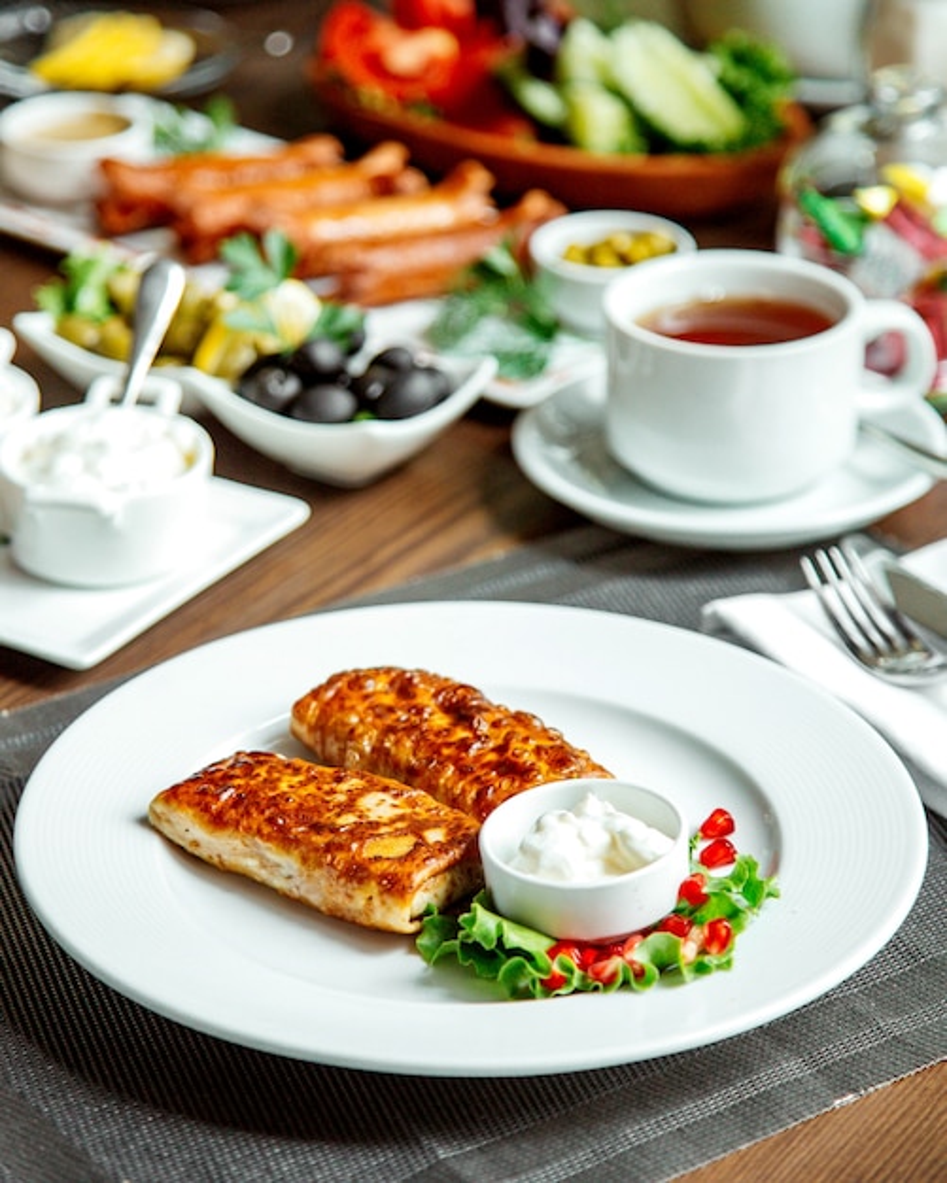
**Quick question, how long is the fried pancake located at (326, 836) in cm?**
9.8

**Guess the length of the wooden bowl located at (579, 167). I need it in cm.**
21.8

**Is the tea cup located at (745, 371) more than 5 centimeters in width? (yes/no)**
yes

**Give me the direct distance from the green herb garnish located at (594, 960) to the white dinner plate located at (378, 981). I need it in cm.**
6.2

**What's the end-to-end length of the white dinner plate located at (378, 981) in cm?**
27.1

